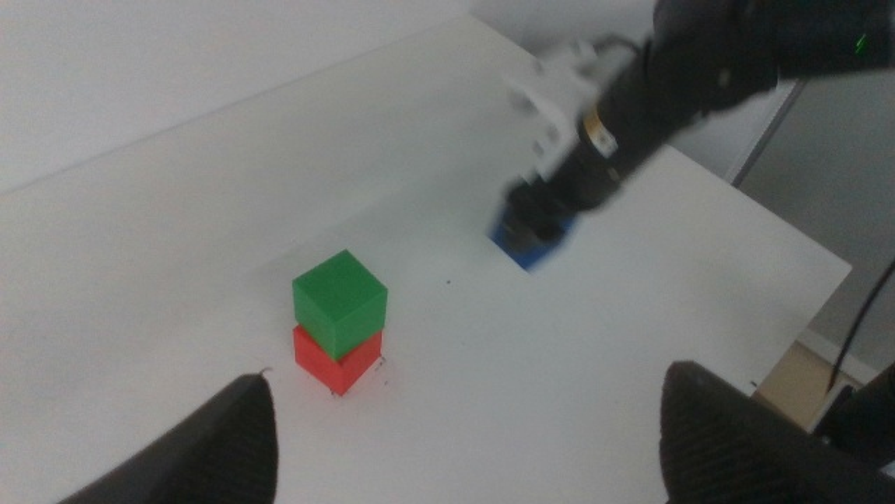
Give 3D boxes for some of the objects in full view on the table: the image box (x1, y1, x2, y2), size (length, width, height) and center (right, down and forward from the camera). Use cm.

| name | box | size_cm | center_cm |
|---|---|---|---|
| red cube | [294, 325, 382, 396] | [6.7, 3.3, 6.2] | [-8.7, 9.1, 50.3] |

